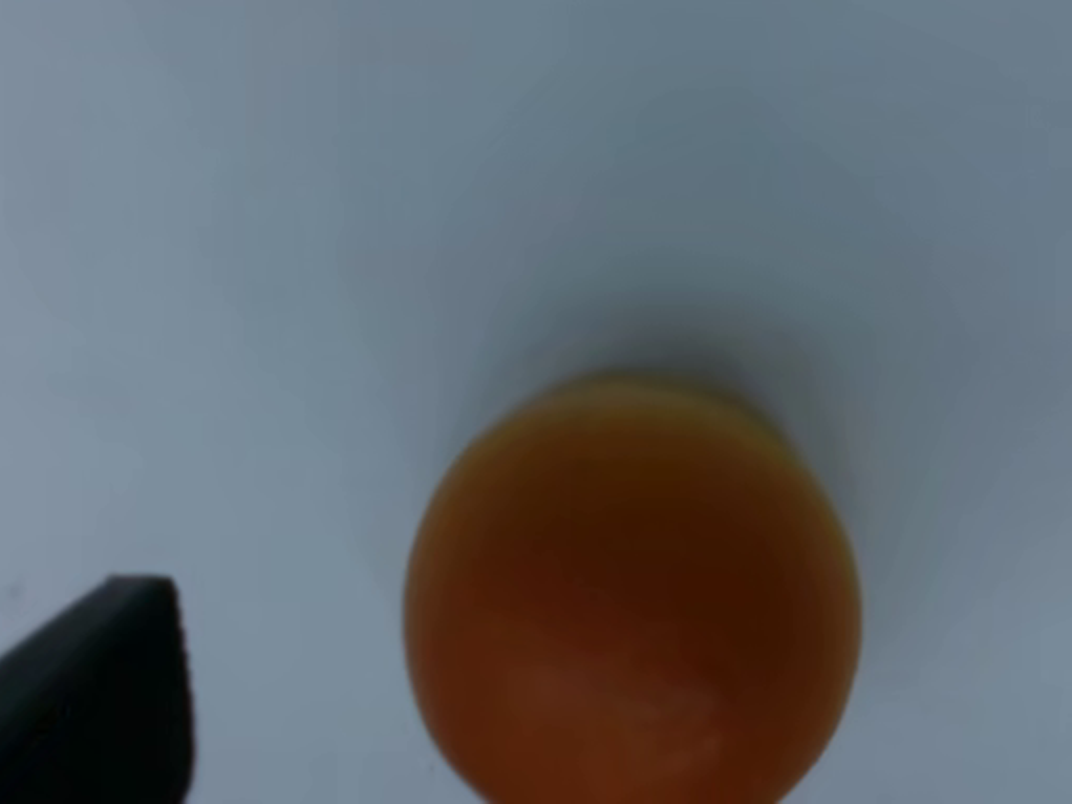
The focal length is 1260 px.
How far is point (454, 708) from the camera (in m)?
0.173
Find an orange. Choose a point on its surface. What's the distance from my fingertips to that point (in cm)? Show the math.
Where the fingertips would meet: pixel (652, 633), depth: about 12.0 cm
Orange: pixel (632, 582), depth: about 16.7 cm
Forward = object depth - fingertip depth = 16.7 - 12.0 = 4.7 cm
Right of the fingertips: about -0.1 cm
Down from the fingertips: about 0.5 cm
Distance = sqrt(forward^2 + right^2 + down^2) = sqrt(4.7^2 + (-0.1)^2 + 0.5^2) = 4.7 cm
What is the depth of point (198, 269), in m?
0.209
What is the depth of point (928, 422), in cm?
21.1
